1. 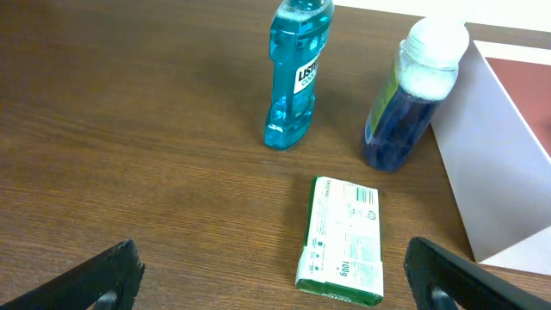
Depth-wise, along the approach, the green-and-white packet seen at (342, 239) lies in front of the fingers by 3.4 inches.
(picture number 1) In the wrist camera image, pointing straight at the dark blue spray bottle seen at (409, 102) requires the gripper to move up.
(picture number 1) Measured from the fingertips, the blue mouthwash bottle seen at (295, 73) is 6.3 inches away.
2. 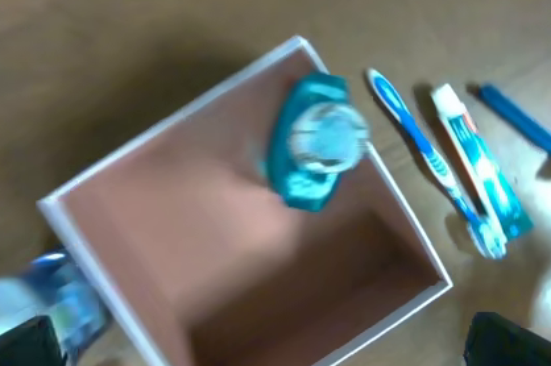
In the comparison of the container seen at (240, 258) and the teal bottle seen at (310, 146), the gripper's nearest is the teal bottle.
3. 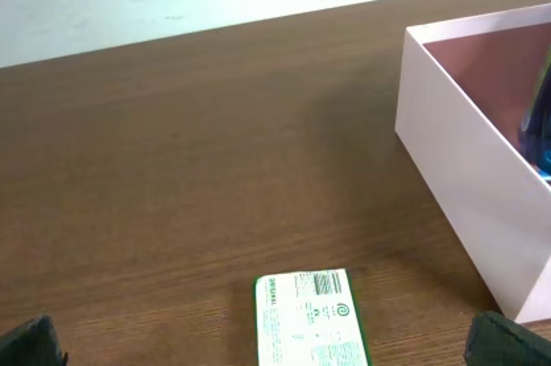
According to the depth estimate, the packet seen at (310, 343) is 8.6 inches from the camera.
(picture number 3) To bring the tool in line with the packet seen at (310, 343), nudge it right.
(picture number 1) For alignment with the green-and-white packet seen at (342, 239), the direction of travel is right.
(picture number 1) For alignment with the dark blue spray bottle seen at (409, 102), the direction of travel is right.
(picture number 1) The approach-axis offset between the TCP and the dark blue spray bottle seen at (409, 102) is 5.7 inches.
